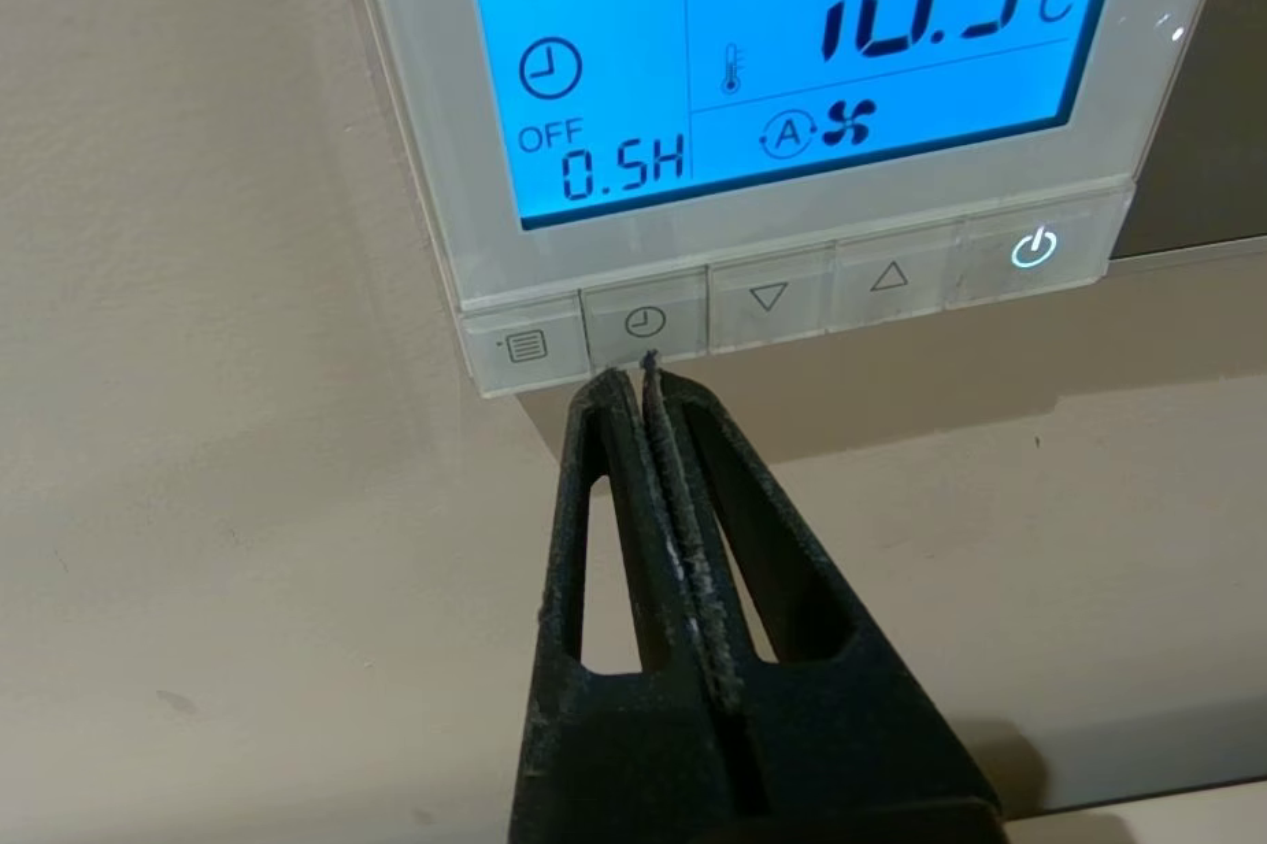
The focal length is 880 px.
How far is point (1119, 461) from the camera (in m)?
0.18
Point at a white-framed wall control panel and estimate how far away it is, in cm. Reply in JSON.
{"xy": [1148, 28], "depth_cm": 9.1}
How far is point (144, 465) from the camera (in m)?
0.17
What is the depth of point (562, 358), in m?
0.11
